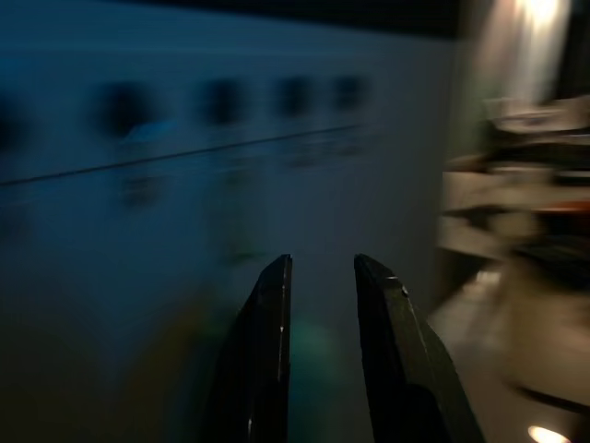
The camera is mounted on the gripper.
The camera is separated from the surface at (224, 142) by 16.6 centimetres.
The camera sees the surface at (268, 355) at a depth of 7.1 centimetres.
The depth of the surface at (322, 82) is 19.9 centimetres.
